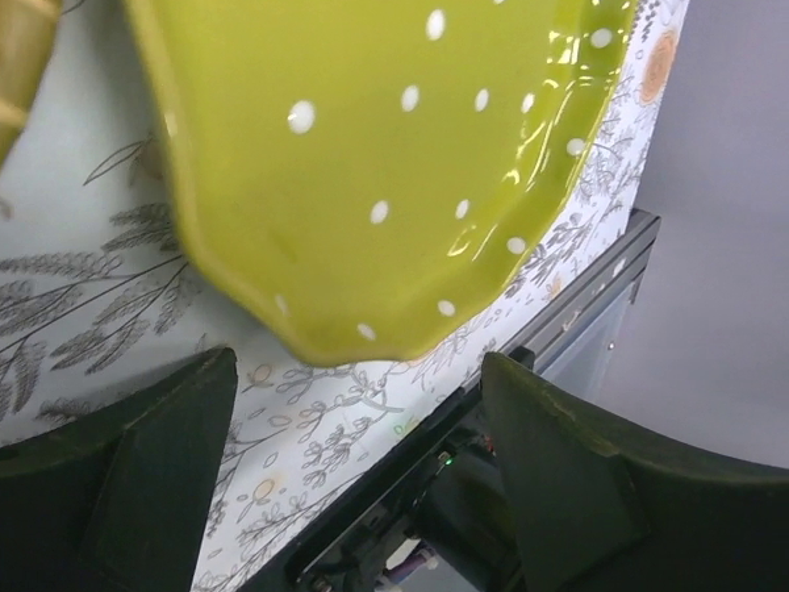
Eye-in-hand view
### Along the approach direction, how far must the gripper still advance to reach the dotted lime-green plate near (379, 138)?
1.8 inches ahead.

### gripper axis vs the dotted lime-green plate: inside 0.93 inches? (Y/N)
N

